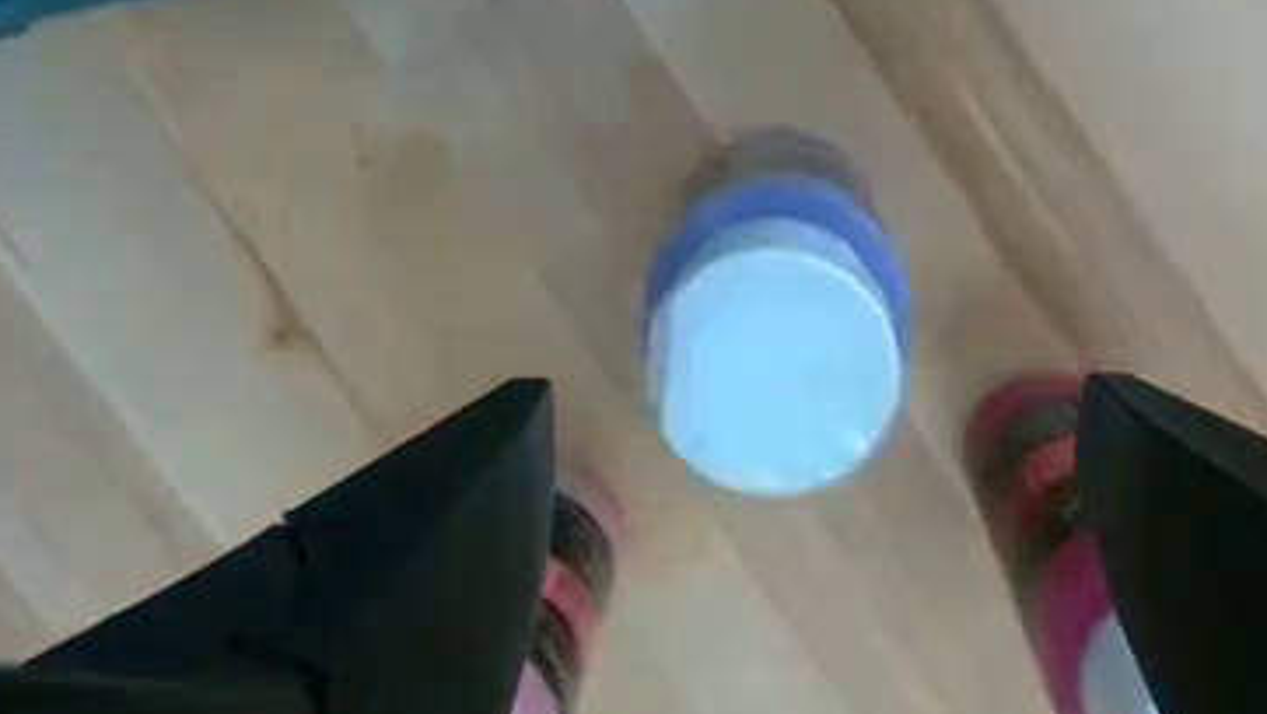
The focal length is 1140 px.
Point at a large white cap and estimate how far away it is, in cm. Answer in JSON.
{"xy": [778, 365], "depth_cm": 11.9}
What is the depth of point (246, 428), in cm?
23.0
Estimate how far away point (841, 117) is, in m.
0.212
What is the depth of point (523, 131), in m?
0.216
